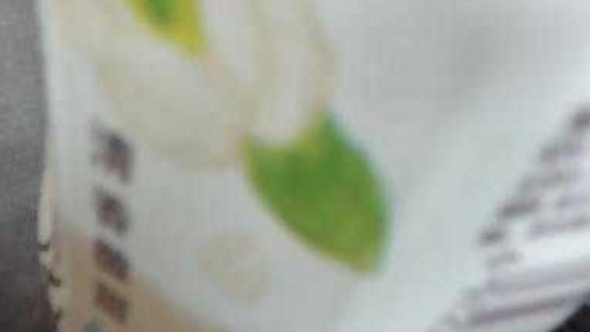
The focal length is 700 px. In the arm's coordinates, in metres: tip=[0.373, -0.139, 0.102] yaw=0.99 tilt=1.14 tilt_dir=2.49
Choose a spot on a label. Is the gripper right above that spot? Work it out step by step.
Label: at (358, 142)
Spot straight below the gripper: (252, 293)
Gap right in the image ≈ 0.006 m
Gap up in the image ≈ -0.011 m (measured parallel to the ground, though from here the point appears above the landing spot)
Image right, in the arm's axes = (cos(yaw), sin(yaw)) = (cos(0.99), sin(0.99)) = (0.549, 0.836)
Image up, in the arm's axes = (-sin(yaw), cos(yaw)) = (-0.836, 0.549)
Move = gap right × image right + gap up × image up = 0.006 × (0.549, 0.836) + (-0.011) × (-0.836, 0.549) = (0.012, -0.001) m
New position = tip + move = (0.373, -0.139) + (0.012, -0.001) = (0.385, -0.140) m
Distance to move = √(0.012² + (-0.001)²) = 0.012 m
Lined up (within 0.02 m)? 0.012 < 0.02, so yes
